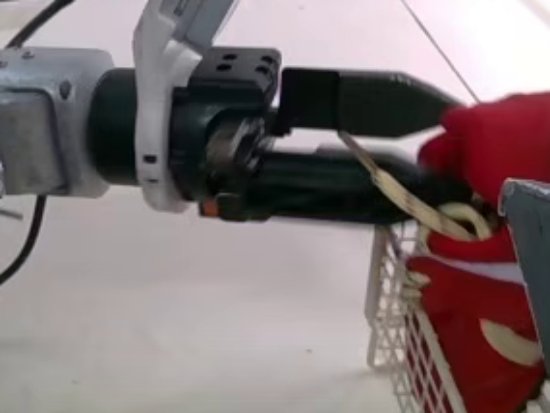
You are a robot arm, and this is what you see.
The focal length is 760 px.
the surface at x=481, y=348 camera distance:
27 centimetres
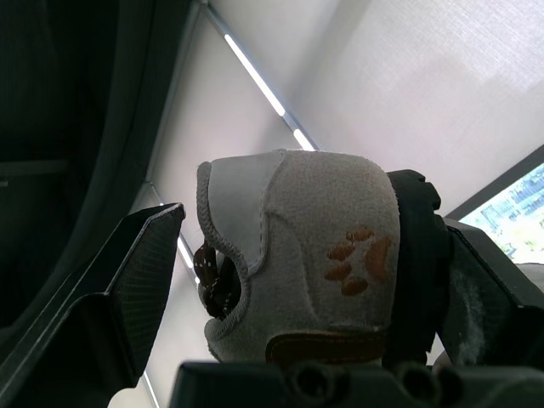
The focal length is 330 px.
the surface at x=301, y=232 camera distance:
8 centimetres
